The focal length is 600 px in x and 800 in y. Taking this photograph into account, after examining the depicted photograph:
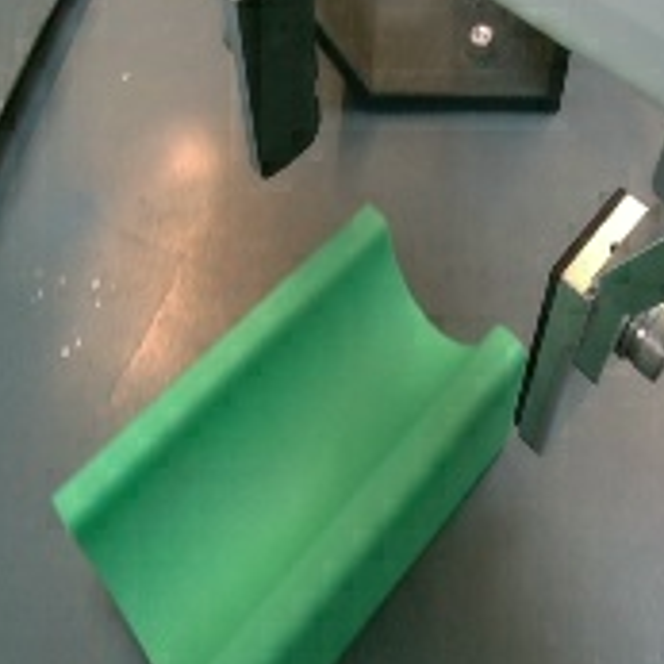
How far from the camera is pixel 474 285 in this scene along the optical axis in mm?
203

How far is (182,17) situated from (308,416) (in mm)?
189

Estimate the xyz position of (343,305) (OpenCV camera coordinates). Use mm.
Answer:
(4, -6, 179)

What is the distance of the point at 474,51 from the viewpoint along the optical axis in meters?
0.252

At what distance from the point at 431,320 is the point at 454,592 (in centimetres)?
7.0

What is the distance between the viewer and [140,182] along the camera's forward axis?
0.790 ft

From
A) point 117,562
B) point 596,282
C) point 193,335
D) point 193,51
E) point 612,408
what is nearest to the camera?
point 596,282

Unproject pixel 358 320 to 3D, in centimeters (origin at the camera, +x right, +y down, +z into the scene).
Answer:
(0.8, -0.2, 18.4)

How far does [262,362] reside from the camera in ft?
0.558

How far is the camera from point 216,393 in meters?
0.165

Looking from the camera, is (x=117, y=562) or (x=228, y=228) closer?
(x=117, y=562)

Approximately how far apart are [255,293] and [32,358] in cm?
7.5

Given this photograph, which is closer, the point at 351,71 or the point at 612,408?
the point at 612,408

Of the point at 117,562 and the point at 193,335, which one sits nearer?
the point at 117,562

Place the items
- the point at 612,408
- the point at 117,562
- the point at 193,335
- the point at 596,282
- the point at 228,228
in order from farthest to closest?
the point at 228,228, the point at 193,335, the point at 612,408, the point at 117,562, the point at 596,282

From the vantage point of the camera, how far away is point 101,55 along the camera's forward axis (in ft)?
0.934

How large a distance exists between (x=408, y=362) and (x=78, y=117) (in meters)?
0.171

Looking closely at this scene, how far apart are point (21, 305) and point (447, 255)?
14.9cm

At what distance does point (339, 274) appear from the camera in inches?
6.83

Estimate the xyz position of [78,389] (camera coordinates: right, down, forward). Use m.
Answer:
(-0.081, 0.014, 0.196)

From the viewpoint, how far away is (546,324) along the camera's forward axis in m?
0.114

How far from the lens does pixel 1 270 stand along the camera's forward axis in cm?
22.4

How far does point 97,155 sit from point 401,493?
180mm
